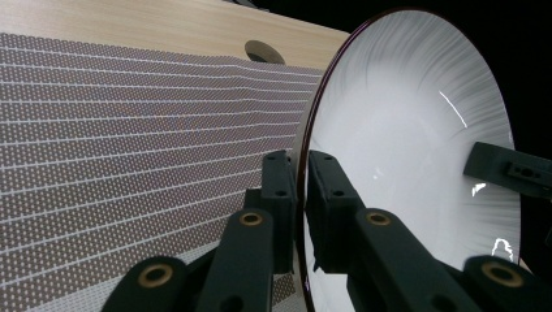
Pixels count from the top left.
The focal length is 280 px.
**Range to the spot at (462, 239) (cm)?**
19.8 centimeters

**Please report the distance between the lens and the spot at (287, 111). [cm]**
26.5 centimeters

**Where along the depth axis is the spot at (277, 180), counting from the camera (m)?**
0.088 meters

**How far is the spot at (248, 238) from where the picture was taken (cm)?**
6.4 centimeters

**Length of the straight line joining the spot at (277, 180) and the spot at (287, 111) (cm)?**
18.4 centimeters

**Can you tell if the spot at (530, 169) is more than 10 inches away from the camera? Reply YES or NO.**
NO

